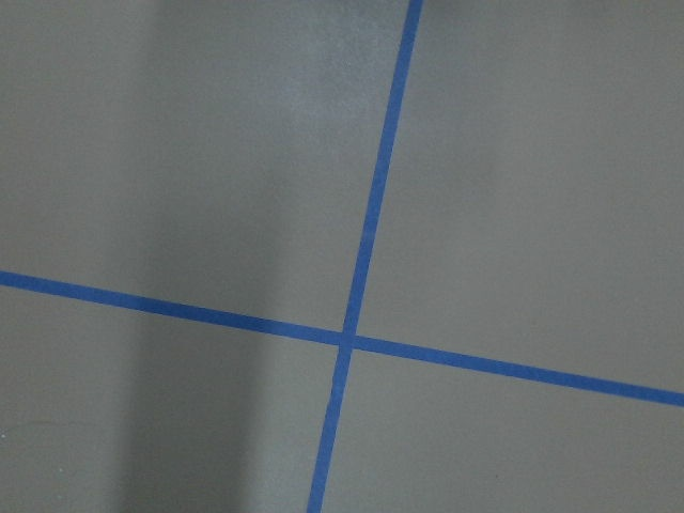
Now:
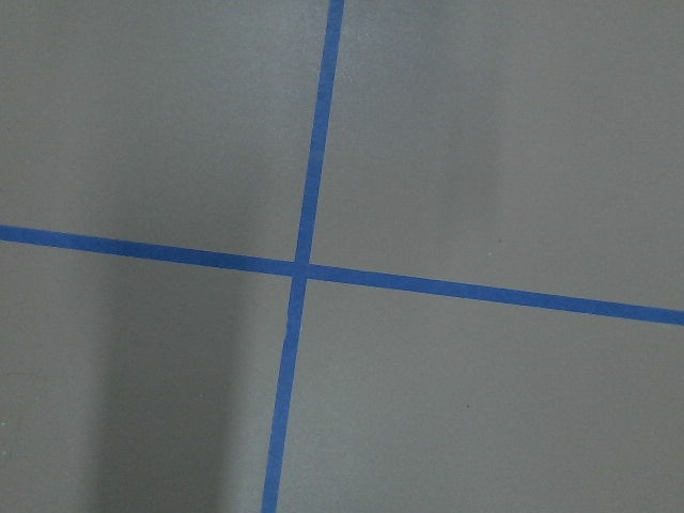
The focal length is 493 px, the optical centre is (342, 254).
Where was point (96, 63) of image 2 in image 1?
[172, 140]
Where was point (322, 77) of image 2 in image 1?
[376, 163]
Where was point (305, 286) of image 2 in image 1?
[350, 356]
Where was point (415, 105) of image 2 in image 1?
[461, 192]
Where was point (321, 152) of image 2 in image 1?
[372, 231]
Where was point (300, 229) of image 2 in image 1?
[349, 302]
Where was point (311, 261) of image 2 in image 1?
[357, 332]
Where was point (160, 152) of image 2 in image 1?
[225, 224]
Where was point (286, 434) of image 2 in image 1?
[325, 496]
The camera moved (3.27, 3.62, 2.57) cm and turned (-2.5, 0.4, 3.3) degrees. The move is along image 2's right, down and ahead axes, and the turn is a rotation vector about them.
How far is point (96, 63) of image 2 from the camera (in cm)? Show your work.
In image 1: (172, 140)
Lens distortion: small
With the camera's turn undone = (172, 140) rotated by (2.5, -0.4, -3.3) degrees = (159, 127)
Shift in y = 127 - 63 = 64 px
Pixels from centre = 127 - 254 = -127 px
Depth = (focal length * move down - pixels from centre * move ahead) / shift = (493 * 3.62 - (-127) * 2.57) / 64 = (1784.66 - (-326.39)) / 64 = 2111.05 / 64 = 33.0 cm
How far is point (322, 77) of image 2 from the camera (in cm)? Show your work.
In image 1: (376, 163)
Lens distortion: small
With the camera's turn undone = (376, 163) rotated by (2.5, -0.4, -3.3) degrees = (367, 139)
Shift in y = 139 - 77 = 62 px
Pixels from centre = 139 - 254 = -115 px
Depth = (focal length * move down - pixels from centre * move ahead) / shift = (493 * 3.62 - (-115) * 2.57) / 62 = (1784.66 - (-295.55)) / 62 = 2080.21 / 62 = 33.6 cm
